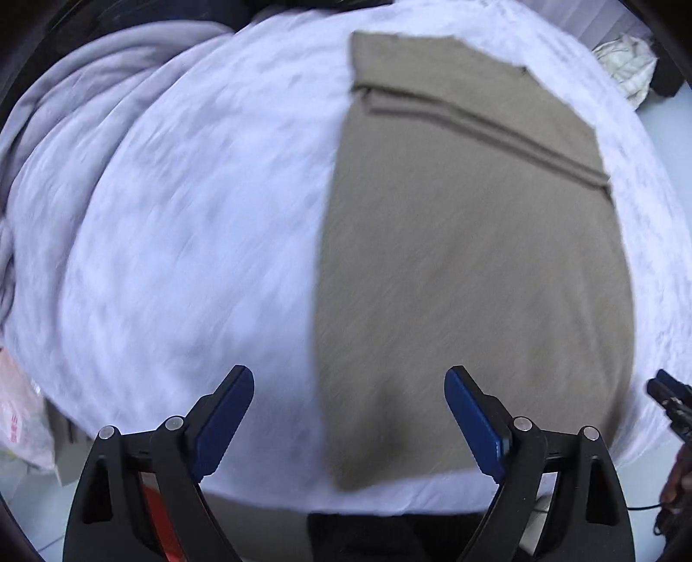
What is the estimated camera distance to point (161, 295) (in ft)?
0.519

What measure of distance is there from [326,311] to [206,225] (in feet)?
0.349

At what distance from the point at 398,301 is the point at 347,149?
0.393 ft

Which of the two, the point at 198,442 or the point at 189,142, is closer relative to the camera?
the point at 198,442

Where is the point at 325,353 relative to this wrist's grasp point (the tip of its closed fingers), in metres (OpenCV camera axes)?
(-0.013, 0.001, 0.030)

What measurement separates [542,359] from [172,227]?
30.2cm

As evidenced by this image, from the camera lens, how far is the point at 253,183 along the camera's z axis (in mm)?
174

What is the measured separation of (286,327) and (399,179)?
0.129 meters

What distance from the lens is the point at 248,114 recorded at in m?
0.187

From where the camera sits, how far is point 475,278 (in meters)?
0.167

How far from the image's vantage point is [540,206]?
0.186 m

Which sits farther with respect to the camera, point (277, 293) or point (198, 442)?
point (277, 293)

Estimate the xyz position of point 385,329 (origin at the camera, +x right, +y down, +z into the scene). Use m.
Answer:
(0.023, 0.022, 0.162)

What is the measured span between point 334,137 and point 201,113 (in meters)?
0.140

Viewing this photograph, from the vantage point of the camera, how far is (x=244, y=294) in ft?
0.532

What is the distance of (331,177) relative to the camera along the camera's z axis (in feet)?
0.582

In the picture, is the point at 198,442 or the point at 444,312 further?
the point at 444,312

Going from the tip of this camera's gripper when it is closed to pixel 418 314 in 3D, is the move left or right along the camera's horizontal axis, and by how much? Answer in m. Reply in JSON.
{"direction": "right", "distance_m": 0.045}

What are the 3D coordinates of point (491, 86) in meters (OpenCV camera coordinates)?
(0.183, -0.264, 0.223)

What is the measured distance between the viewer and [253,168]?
0.176 metres

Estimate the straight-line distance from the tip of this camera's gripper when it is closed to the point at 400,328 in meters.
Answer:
0.048

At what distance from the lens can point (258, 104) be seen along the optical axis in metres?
0.189

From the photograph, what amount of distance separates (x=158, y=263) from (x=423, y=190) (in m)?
0.203

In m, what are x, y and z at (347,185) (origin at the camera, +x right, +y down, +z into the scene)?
(0.000, -0.077, 0.176)

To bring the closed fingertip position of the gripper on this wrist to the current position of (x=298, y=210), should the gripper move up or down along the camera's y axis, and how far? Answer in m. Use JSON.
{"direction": "up", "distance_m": 0.091}
